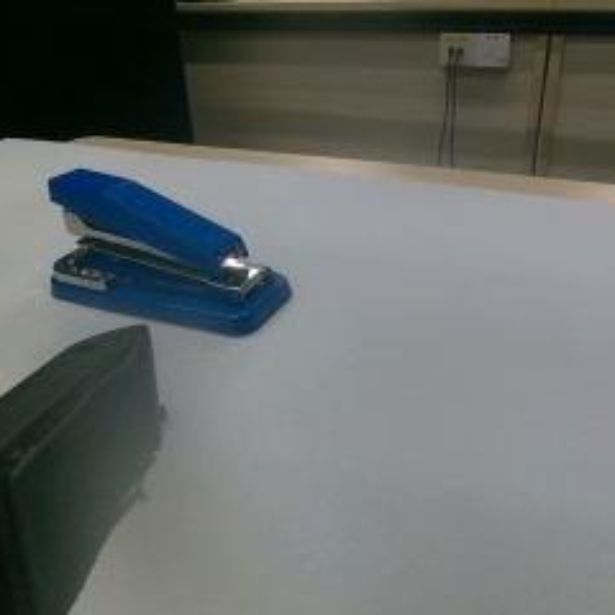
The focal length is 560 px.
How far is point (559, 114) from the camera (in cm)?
139.0
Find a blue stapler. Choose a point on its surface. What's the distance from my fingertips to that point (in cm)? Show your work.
Where the fingertips would meet: at (414, 339), depth ≈ 11.2 cm
Blue stapler: at (157, 265), depth ≈ 28.8 cm
Ahead = object depth − fingertip depth = 28.8 − 11.2 = 17.6 cm
Right of the fingertips ≈ -11.9 cm
Down from the fingertips ≈ -2.8 cm
Straight-line distance = √(ahead² + right² + down²) = √(17.6² + (-11.9)² + (-2.8)²) = 21.4 cm
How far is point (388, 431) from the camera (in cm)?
21.2
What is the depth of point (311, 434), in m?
0.212
